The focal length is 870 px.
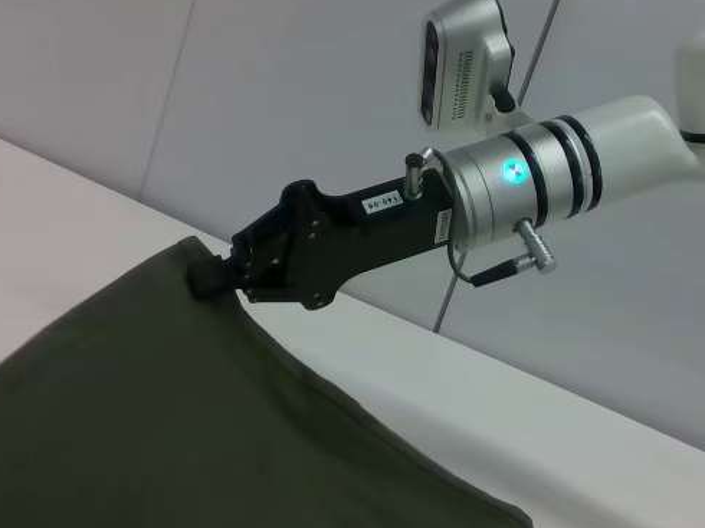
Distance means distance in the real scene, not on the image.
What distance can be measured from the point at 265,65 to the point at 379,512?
579 millimetres

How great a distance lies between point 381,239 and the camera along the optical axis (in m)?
0.478

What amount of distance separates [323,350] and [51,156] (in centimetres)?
49.8

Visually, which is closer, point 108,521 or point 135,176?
point 108,521

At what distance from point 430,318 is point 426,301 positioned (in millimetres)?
18

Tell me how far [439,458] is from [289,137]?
1.470ft

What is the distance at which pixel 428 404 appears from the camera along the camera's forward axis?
26.73 inches

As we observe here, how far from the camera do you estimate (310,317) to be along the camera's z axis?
0.799m

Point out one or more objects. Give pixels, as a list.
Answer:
- shirt [179, 446]

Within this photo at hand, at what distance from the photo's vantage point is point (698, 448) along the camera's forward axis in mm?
799

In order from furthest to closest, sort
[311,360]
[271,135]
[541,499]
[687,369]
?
[271,135] → [687,369] → [311,360] → [541,499]

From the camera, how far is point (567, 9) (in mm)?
803

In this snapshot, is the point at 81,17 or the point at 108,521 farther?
the point at 81,17

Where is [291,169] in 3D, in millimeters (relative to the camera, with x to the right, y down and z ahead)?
(-65, -101, 930)

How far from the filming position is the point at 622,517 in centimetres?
59.3

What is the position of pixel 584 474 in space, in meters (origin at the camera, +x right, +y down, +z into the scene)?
(0.171, 0.155, 0.644)

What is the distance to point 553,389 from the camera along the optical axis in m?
0.828

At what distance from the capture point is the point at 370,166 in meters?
0.895
